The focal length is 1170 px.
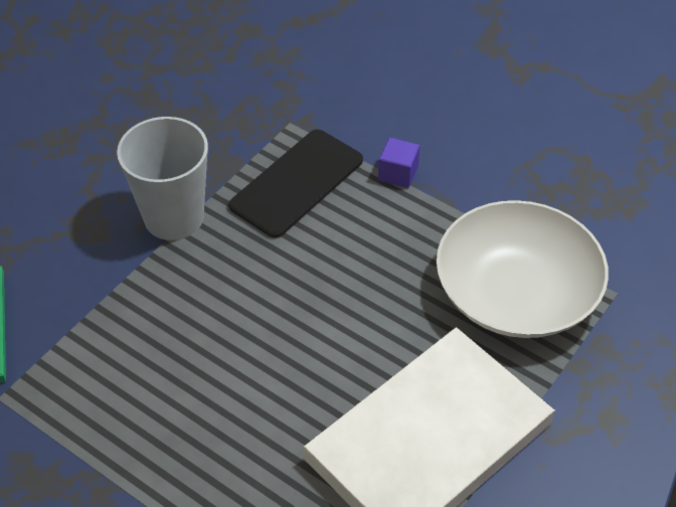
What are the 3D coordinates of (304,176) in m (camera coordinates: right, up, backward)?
(-0.035, 0.080, -1.221)

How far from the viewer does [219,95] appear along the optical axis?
1.31m

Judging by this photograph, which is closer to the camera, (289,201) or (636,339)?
(636,339)

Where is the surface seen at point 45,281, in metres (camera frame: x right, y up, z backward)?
(-0.288, -0.027, -1.145)

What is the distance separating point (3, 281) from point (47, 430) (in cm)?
17.8

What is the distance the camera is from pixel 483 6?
1407 millimetres

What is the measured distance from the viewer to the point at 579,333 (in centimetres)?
110.5

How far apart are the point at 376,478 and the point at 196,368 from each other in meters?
0.21

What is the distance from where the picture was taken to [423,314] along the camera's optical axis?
111.9 centimetres

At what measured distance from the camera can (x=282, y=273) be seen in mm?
1151

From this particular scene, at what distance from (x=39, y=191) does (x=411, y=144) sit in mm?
392

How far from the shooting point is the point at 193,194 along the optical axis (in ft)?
3.71

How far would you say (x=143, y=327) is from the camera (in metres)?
1.11

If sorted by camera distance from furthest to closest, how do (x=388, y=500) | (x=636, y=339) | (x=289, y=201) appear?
(x=289, y=201), (x=636, y=339), (x=388, y=500)

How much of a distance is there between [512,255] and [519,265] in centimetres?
1.4

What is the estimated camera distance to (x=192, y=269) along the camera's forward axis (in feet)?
3.79

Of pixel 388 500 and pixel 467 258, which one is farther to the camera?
pixel 467 258
